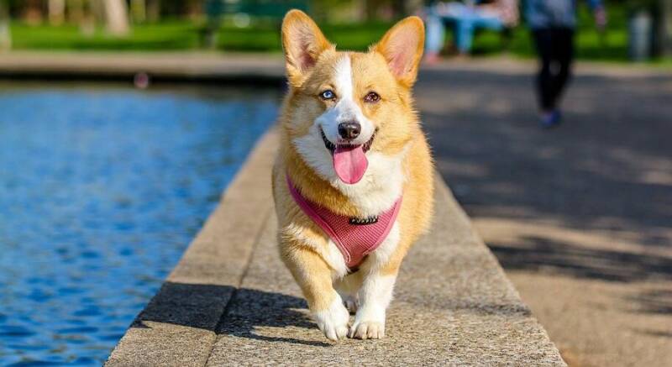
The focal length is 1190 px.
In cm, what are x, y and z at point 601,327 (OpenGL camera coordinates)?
(142, -77, -637)

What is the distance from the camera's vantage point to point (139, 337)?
4.95 m

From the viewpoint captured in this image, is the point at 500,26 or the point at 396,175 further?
the point at 500,26

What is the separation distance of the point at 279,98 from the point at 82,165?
7248mm

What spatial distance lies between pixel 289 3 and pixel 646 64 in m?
9.56

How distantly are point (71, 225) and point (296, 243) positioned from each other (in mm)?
4857

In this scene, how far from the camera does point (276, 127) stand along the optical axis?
1294 cm

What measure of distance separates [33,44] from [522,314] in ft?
96.1

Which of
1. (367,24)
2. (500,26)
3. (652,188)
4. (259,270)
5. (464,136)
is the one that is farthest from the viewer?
(367,24)

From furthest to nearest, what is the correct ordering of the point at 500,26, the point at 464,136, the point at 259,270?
1. the point at 500,26
2. the point at 464,136
3. the point at 259,270

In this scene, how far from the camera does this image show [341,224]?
4.86 meters

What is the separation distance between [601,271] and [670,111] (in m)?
9.55

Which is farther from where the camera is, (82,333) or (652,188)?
(652,188)

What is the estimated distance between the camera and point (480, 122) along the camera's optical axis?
50.4 ft

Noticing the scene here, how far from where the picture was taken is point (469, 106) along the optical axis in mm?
17062

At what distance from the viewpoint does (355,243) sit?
4.86m

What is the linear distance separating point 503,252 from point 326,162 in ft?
11.7

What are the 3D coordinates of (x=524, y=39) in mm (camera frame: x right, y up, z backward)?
(5016, 3821, -31641)

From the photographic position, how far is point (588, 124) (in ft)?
49.4

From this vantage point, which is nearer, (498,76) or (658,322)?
(658,322)

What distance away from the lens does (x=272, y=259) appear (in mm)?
6559

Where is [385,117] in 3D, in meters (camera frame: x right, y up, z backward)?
(0.20, 0.27, -4.83)

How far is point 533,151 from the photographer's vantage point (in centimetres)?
1274
